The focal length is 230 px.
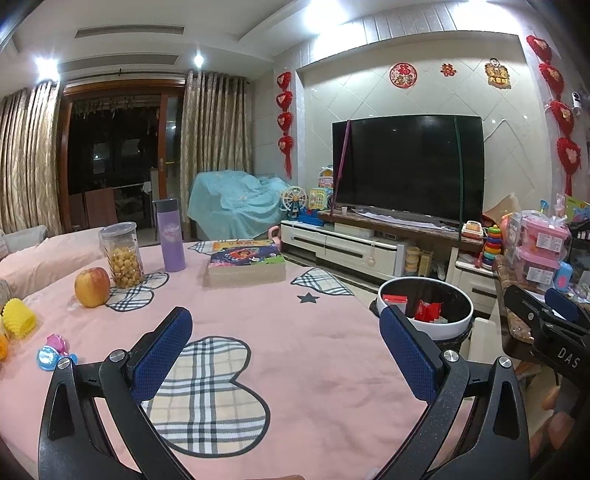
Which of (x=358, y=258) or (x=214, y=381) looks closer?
(x=214, y=381)

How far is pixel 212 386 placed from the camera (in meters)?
0.228

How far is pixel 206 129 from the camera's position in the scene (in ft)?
8.091

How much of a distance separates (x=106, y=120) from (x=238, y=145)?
2094 mm

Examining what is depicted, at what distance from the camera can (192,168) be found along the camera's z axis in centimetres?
249.3

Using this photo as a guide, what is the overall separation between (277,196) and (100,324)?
1.980 metres

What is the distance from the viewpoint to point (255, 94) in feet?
8.897

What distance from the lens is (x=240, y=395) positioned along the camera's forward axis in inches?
8.62

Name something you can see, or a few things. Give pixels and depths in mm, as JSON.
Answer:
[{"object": "bin", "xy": [424, 310], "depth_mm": 316}]

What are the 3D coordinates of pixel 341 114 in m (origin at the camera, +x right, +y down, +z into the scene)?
(0.533, -1.200, 1.837)

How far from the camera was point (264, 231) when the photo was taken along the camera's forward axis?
214.8 centimetres

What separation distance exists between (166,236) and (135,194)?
11.776ft

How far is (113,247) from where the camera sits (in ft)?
1.436

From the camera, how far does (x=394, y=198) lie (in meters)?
1.462

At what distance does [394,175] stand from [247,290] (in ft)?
4.571

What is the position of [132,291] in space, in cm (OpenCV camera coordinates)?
(-35.6, 11.3, 43.9)

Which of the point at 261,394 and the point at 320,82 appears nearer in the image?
the point at 261,394

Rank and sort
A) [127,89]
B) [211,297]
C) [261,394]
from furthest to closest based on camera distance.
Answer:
[127,89] → [211,297] → [261,394]
